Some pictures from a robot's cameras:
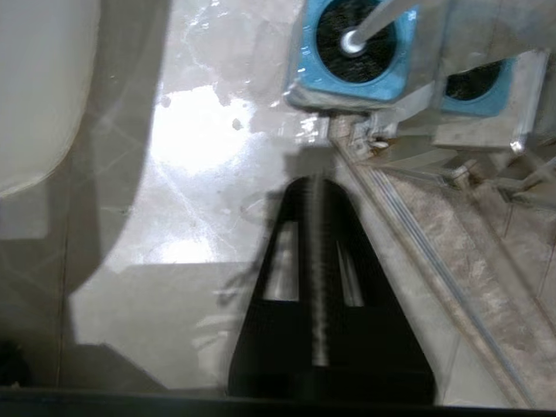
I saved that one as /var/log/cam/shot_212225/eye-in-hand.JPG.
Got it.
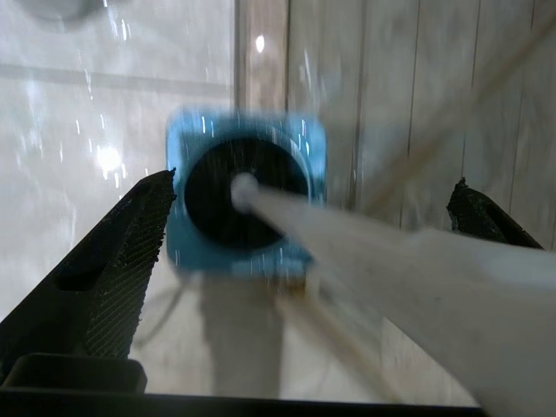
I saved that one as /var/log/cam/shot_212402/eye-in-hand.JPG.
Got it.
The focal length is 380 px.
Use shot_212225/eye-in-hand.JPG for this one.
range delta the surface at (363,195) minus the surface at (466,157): 0.290 metres
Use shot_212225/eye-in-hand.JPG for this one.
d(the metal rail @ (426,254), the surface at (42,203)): 0.545 metres
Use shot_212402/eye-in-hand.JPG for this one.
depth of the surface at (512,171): 0.495 metres
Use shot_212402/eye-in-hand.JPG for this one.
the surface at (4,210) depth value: 0.358 metres
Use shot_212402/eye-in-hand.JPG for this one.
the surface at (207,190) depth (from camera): 0.246 metres
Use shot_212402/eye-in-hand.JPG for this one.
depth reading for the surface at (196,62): 0.397 metres
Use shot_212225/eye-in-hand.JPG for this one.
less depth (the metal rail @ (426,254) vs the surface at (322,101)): the surface at (322,101)
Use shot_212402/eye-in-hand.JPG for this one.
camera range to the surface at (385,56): 0.427 metres
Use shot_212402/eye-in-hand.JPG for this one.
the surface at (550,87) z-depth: 0.500 metres
